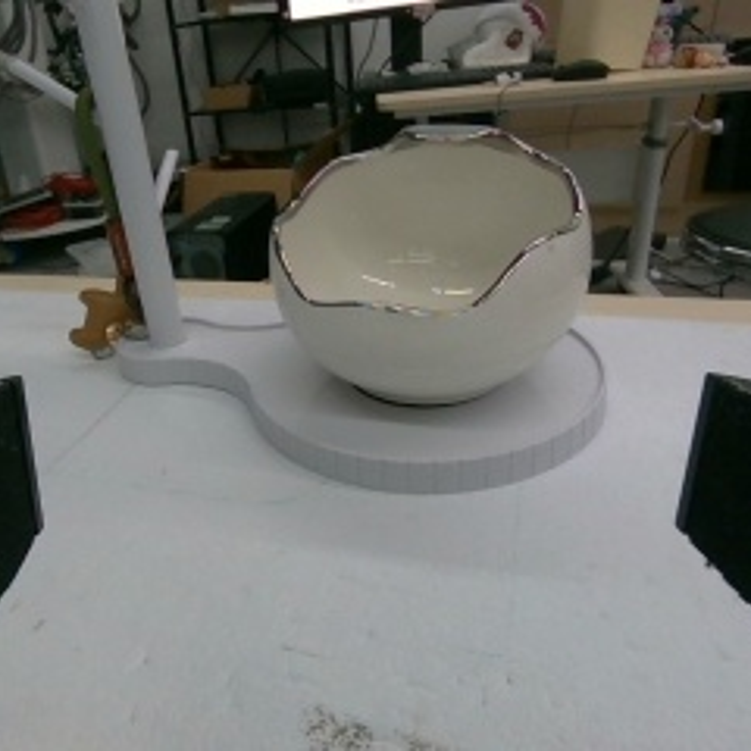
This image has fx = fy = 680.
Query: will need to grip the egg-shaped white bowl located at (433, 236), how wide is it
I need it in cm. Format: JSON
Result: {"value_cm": 12.6}
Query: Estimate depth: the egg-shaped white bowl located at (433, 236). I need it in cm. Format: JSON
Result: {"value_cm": 33.7}
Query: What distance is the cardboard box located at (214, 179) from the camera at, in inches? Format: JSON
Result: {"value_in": 104.1}
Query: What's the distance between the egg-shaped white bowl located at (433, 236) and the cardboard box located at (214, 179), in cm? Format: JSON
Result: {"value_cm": 243.2}
